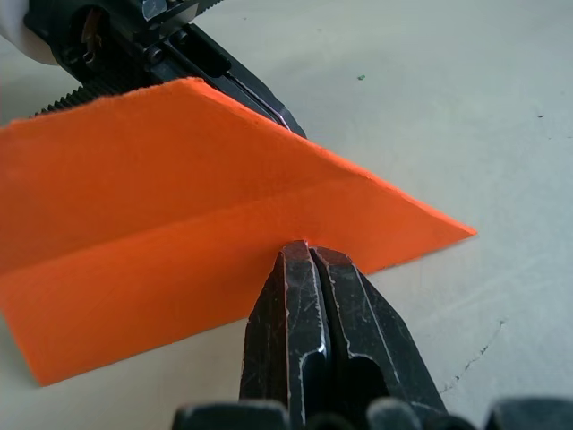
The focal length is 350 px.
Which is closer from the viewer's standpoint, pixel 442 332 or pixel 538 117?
pixel 442 332

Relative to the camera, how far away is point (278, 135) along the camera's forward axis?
0.278ft

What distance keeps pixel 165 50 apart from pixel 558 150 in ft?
0.509

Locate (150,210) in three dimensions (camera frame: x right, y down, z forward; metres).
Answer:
(-0.034, 0.000, 0.088)

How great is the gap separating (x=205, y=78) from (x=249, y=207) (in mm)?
55

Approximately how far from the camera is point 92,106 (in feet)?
0.235

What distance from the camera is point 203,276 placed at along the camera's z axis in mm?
102

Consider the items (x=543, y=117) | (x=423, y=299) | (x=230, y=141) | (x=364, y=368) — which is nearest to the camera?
(x=364, y=368)

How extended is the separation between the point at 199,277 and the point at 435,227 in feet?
0.245

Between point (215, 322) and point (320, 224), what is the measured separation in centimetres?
4.4

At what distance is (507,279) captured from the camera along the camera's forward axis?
0.107m

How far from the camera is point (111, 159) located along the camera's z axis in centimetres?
7.7

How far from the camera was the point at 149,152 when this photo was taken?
0.079 m

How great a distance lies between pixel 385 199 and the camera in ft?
0.333

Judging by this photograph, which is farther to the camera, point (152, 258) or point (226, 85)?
point (226, 85)

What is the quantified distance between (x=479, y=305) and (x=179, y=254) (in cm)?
8.9

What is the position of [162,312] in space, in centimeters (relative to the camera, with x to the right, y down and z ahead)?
(-3.7, 3.0, 10.3)

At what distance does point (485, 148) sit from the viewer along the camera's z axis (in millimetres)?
144

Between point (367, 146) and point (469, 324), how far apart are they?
0.266 feet

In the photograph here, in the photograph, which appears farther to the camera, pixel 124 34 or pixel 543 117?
pixel 543 117

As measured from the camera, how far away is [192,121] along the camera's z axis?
0.078 m

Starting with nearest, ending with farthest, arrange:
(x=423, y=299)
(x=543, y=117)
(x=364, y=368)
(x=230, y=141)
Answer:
(x=364, y=368) < (x=230, y=141) < (x=423, y=299) < (x=543, y=117)

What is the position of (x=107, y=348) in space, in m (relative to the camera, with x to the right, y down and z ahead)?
(-0.053, 0.041, 0.103)
